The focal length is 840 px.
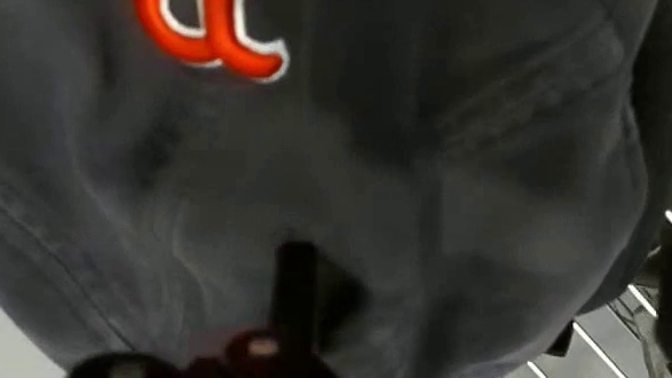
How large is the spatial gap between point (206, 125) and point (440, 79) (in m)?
0.05

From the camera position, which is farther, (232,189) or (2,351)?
(2,351)

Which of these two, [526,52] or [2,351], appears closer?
[526,52]

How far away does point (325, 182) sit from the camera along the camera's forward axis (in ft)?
0.55

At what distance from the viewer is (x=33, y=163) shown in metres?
0.18

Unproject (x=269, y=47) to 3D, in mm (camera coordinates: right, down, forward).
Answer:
(-13, -28, 165)

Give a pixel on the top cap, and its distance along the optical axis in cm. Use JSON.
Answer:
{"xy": [382, 111], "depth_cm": 16.5}

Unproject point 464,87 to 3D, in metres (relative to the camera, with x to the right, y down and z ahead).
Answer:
(0.025, -0.020, 0.163)

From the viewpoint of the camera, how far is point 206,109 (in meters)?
0.17

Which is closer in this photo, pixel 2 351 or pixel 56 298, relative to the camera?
pixel 56 298

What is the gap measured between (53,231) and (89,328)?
2.4 cm

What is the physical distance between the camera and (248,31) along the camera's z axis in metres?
0.16

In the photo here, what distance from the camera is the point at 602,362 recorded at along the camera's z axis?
718 mm

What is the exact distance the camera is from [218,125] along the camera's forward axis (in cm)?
17.3

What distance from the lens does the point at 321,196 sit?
6.67 inches

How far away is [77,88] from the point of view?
176 millimetres

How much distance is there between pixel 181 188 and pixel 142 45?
0.099 feet

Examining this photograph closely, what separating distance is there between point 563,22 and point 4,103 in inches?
4.60
